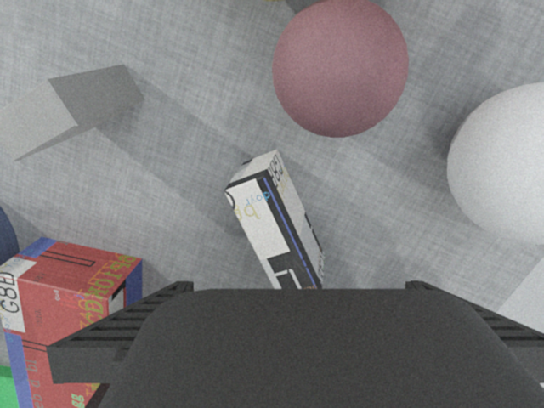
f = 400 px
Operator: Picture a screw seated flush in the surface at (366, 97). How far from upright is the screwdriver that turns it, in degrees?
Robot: 26
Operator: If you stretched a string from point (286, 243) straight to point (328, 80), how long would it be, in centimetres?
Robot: 8
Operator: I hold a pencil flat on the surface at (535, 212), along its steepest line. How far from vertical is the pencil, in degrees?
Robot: 67
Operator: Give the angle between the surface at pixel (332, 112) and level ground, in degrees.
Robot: 25
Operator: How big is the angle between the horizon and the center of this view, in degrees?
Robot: 64
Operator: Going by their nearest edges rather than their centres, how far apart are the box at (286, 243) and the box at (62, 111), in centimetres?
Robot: 6
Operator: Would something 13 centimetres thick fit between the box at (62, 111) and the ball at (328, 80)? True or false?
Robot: false
